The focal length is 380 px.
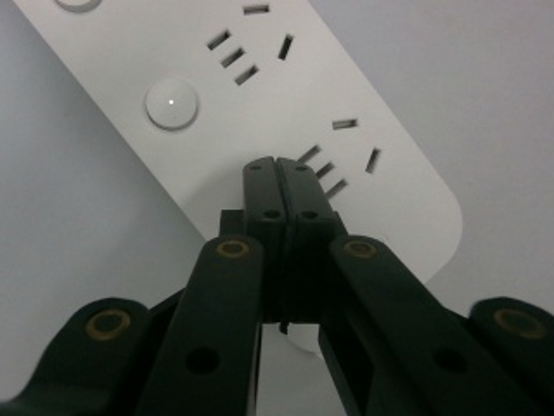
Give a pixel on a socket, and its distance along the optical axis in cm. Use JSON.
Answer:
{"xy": [340, 156], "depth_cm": 11.3}

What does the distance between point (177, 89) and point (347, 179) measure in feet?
0.182

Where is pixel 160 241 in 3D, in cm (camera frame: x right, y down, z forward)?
(-4.3, 1.2, 13.4)

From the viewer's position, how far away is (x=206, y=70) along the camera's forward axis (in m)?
0.106

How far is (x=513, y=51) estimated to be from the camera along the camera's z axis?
158mm

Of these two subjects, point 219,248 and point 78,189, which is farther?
point 78,189

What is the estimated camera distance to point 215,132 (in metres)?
0.107

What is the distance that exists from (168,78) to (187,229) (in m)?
0.055

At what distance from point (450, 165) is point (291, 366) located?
0.099 meters

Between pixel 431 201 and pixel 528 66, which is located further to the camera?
pixel 528 66

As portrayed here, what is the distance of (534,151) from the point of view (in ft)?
0.521

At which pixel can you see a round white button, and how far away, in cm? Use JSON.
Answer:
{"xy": [172, 103], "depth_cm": 10.3}

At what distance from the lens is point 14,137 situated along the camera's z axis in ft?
0.412

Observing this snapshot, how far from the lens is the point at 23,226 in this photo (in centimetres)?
12.6

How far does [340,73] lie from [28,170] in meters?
0.111

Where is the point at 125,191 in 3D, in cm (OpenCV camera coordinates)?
(-5.5, -0.6, 13.2)

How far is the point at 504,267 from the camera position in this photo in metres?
0.156

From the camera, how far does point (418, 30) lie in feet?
0.496
